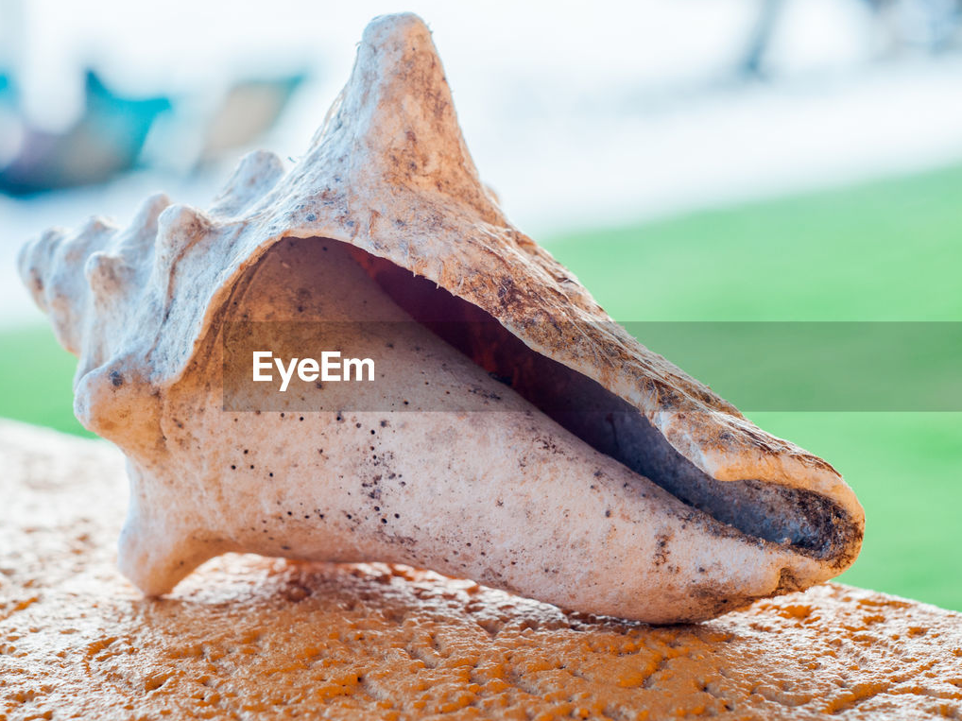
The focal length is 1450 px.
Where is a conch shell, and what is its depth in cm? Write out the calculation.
Pixel: (401, 473)
Edge pixels: (38, 237), (849, 557)
Apparent size = sqrt((849 - 38)^2 + (557 - 237)^2) = 872 px
Real size: about 17.0 cm
Depth = focal length * real size / apparent size = 1450 * 17.0 / 872 = 28.3 cm
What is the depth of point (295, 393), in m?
0.29
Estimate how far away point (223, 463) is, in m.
0.29
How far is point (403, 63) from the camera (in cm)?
28.5
